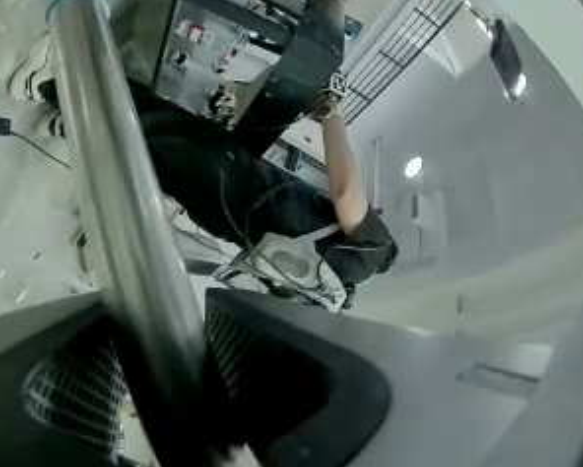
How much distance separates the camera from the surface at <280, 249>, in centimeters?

about 96.1 centimeters

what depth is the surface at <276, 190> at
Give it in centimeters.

about 96.1 centimeters

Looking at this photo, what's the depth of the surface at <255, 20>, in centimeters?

about 66.4 centimeters

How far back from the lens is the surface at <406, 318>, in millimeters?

about 2733 millimeters

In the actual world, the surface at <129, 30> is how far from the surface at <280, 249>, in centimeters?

about 125.8 centimeters

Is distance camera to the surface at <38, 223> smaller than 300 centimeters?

yes

